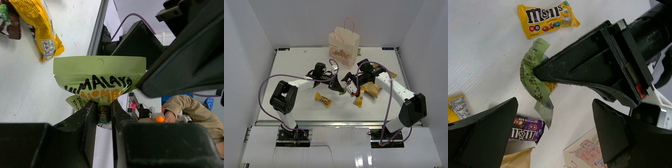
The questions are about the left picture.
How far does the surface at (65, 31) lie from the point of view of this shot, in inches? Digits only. 13
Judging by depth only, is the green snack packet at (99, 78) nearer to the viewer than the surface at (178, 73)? no
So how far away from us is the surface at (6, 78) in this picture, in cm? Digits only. 19
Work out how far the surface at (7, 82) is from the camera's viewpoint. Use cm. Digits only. 20
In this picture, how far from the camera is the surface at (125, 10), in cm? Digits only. 66
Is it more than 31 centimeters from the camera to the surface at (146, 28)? no
